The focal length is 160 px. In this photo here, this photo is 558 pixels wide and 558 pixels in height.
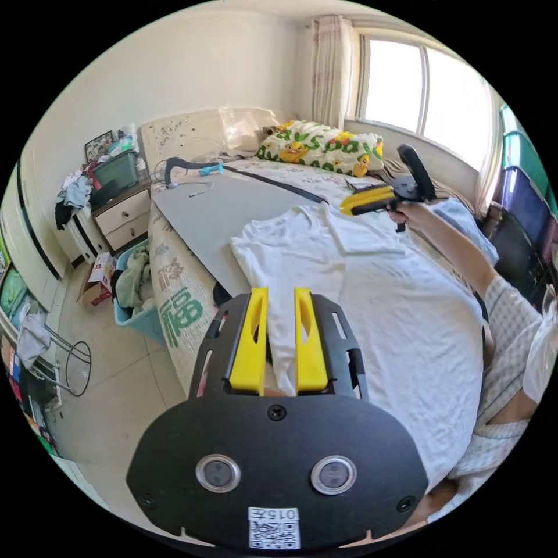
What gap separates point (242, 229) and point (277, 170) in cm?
90.3

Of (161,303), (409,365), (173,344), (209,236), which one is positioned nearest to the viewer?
(409,365)

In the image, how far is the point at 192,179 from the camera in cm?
93.6

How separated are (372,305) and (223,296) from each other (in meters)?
0.288

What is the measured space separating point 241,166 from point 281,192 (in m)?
0.848

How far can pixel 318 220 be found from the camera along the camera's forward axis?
495mm

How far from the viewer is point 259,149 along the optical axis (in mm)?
1273

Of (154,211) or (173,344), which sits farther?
(154,211)

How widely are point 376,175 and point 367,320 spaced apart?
5.412ft

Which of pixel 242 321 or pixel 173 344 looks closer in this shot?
pixel 242 321

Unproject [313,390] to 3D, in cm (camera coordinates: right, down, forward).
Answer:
(1.3, 4.4, 5.9)

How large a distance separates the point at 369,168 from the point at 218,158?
1456 mm

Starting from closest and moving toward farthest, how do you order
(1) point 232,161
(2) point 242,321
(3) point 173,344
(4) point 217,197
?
(2) point 242,321, (3) point 173,344, (4) point 217,197, (1) point 232,161

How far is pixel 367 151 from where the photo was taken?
0.943 m

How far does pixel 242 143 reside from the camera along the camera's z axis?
1.594 metres

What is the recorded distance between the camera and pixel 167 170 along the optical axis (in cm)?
91.0

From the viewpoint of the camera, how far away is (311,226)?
46.7cm

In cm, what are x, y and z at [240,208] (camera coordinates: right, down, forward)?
(-15.0, -27.4, 54.3)

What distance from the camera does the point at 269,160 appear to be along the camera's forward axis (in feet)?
4.295

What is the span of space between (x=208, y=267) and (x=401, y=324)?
1.376 ft

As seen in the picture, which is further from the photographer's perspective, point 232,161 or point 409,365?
point 232,161

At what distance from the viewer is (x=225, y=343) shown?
3.03 inches

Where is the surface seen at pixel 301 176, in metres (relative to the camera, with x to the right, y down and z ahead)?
(0.130, -0.693, 0.913)
